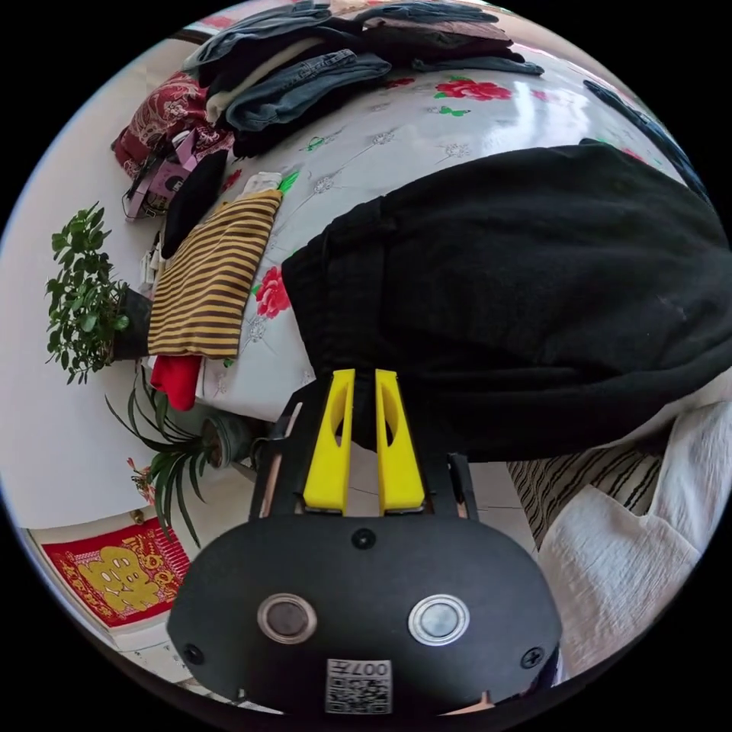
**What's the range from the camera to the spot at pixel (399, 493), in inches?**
roughly 2.5 in

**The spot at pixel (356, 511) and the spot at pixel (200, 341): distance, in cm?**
roughly 137.1 cm

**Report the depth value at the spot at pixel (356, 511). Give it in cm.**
roughly 122.8 cm

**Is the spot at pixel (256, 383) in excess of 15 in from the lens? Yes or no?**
no

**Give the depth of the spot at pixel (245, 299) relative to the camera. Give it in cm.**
roughly 29.9 cm

